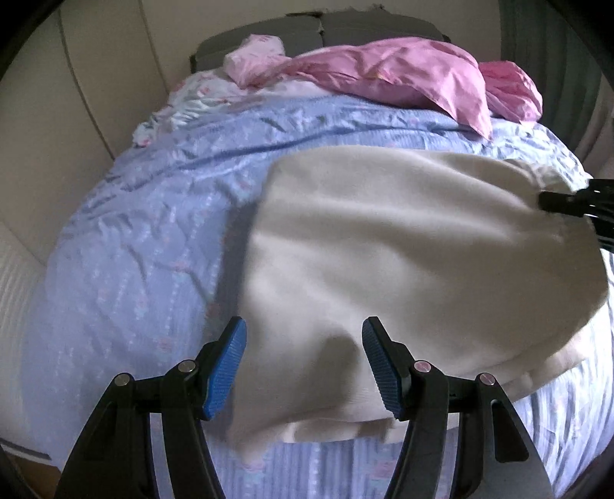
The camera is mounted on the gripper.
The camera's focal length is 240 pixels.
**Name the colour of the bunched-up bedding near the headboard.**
The bunched-up bedding near the headboard is pink.

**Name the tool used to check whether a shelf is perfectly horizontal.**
A spirit level

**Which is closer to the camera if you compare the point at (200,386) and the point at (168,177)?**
point at (200,386)

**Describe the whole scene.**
A large piece of beige cloth is loosely folded on a bed with a blue patterned cover. Black gripper fingers with blue tips reach in from the bottom, and another dark gripper part is at the right edge. Pink bedding lies near a dark grey headboard at the back.

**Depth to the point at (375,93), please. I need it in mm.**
384

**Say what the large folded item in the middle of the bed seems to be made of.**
It seems to be made of soft fabric.

